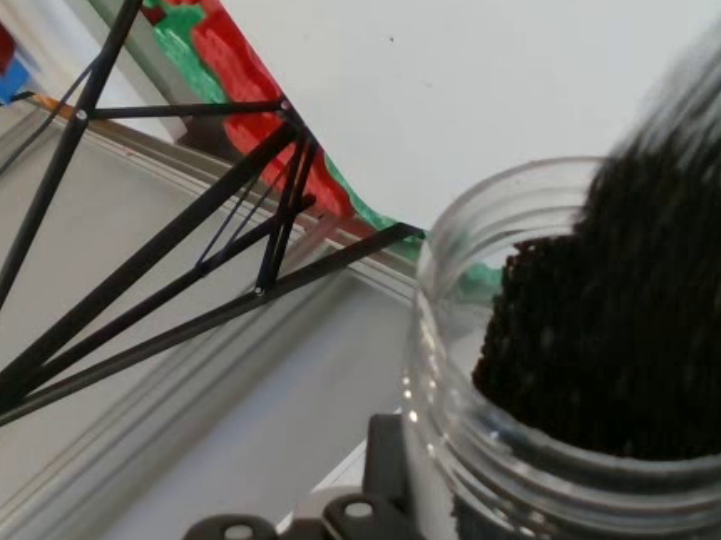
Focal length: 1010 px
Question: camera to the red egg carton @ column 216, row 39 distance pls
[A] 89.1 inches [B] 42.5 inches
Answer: [B]

